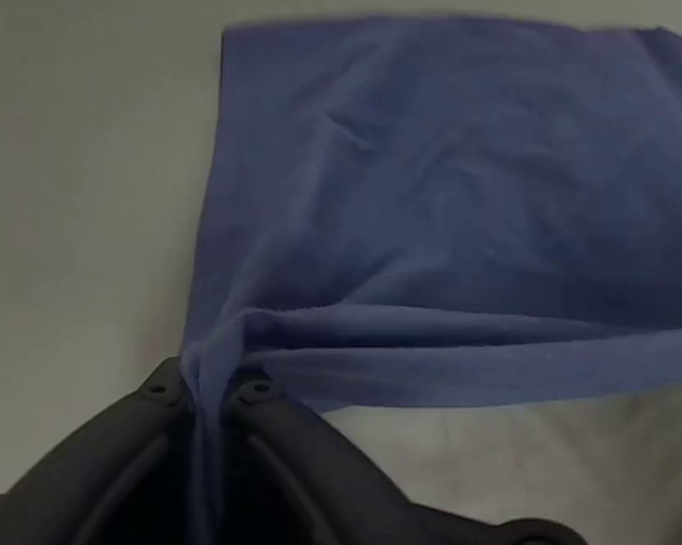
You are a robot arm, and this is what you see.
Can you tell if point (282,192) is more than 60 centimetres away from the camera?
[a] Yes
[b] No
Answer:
[b]
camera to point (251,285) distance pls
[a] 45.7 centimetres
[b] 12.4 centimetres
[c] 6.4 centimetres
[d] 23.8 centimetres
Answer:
[d]
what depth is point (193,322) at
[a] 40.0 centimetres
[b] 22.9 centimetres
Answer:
[b]
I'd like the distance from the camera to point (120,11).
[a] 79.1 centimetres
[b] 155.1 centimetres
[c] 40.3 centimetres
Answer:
[c]
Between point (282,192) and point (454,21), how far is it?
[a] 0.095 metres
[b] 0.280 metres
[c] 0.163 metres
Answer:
[b]
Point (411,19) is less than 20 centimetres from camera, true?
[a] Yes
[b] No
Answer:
[b]
